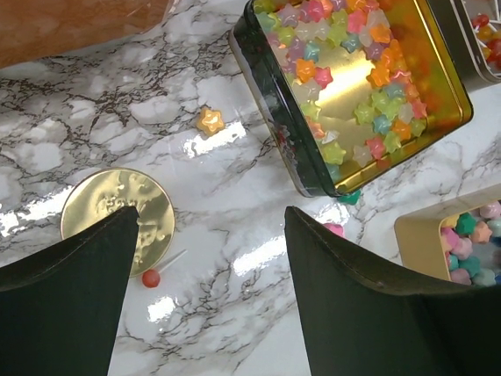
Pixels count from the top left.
Prompt: To hide the gold lid, which half of the photo should you cover, the left or right?
1: right
2: left
Response: 2: left

Prompt: If the orange star tows the gold lid behind it, which way is the pair heading in the image, left or right?
1: left
2: right
Response: 2: right

Prompt: Starting a slow downward pan at the top of the picture, which would a viewer see before the other: the orange star or the red lollipop?
1: the red lollipop
2: the orange star
Response: 2: the orange star

Prompt: Suppose the planner mirrors the frame horizontally. Which side, right or left, holds the red lollipop?
1: left
2: right
Response: 2: right

